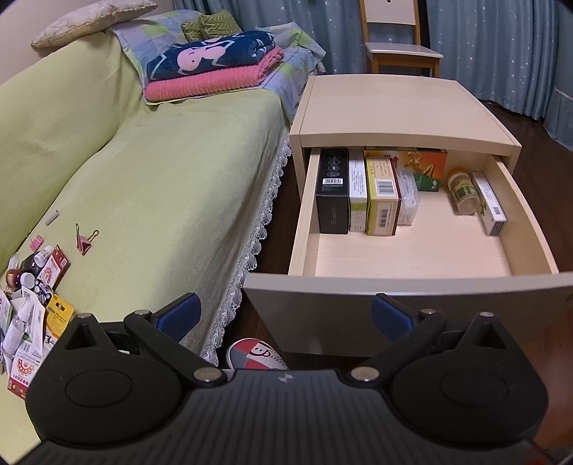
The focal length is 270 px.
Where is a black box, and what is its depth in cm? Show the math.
Position in the image: (333, 167)
Endpoints: (316, 191), (348, 191)
Size in the image = 348 - 316 = 32 px
Actual size ≈ 4.3 cm
Depth = focal length * actual size / size in the image = 270 * 4.3 / 32 = 36.3 cm
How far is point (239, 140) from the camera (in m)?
0.553
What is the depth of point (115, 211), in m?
0.422
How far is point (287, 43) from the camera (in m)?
1.199
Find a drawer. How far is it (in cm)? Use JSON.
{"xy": [440, 262], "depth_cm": 33.7}
